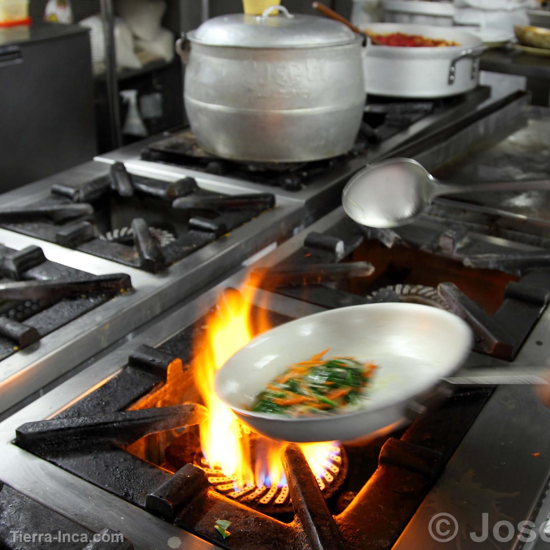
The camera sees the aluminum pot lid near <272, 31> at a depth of 1.7 meters.
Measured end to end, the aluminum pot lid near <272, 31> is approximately 0.3 meters.
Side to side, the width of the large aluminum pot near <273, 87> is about 0.3 meters.
